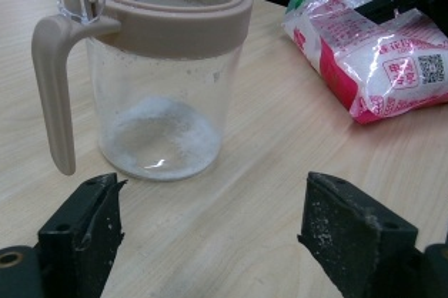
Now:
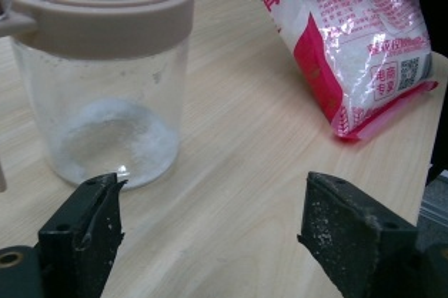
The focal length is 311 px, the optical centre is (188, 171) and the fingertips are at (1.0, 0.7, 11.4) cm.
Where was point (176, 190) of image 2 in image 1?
[220, 182]
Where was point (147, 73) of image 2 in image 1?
[209, 72]
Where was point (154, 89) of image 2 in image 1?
[212, 87]
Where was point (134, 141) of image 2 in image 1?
[178, 137]
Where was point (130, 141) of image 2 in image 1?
[174, 137]
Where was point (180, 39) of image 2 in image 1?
[238, 44]
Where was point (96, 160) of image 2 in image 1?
[145, 151]
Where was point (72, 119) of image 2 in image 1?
[130, 111]
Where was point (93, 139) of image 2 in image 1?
[141, 132]
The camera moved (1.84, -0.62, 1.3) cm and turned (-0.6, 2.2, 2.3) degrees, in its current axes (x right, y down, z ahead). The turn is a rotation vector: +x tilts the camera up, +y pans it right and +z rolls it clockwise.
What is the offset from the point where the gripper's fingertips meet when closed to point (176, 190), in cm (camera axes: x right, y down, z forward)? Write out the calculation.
Same point in image 1: (220, 182)
Lens distortion: small
With the camera's turn undone = (220, 182) rotated by (0.6, -2.2, -2.3) degrees = (208, 178)
Shift in x = 208 - 176 = 32 px
Pixels from centre = 208 - 188 = 20 px
Depth = (focal length * move right - pixels from centre * move ahead) / shift = (311 * 1.84 - 20 * 1.3) / 32 = (572.24 - 26) / 32 = 546.24 / 32 = 17.1 cm
Right of the camera = (x - centre x) * depth / focal length = (176 - 188) * 17.1 / 311 = -0.7 cm
Down from the camera = (y - centre y) * depth / focal length = (190 - 171) * 17.1 / 311 = 1.0 cm
From the fingertips = (right, down, depth) - fingertips = (-0.7, 1.0, 17.1) - (1.0, 0.7, 11.4) = (-1.7, 0.3, 5.7) cm
Would the fingertips close on that exact spot? no
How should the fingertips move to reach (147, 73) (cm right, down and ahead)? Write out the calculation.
Same point in image 1: (209, 72)
Lens distortion: small
With the camera's turn undone = (209, 72) rotated by (0.6, -2.2, -2.3) degrees = (193, 68)
Shift in x = 193 - 147 = 46 px
Pixels from centre = 193 - 188 = 5 px
Depth = (focal length * move right - pixels from centre * move ahead) / shift = (311 * 1.84 - 5 * 1.3) / 46 = (572.24 - 6.5) / 46 = 565.74 / 46 = 12.3 cm
Right of the camera = (x - centre x) * depth / focal length = (147 - 188) * 12.3 / 311 = -1.6 cm
Down from the camera = (y - centre y) * depth / focal length = (73 - 171) * 12.3 / 311 = -3.9 cm
From the fingertips = (right, down, depth) - fingertips = (-1.6, -3.9, 12.3) - (1.0, 0.7, 11.4) = (-2.6, -4.6, 0.9) cm
Would the fingertips close on that exact spot? no
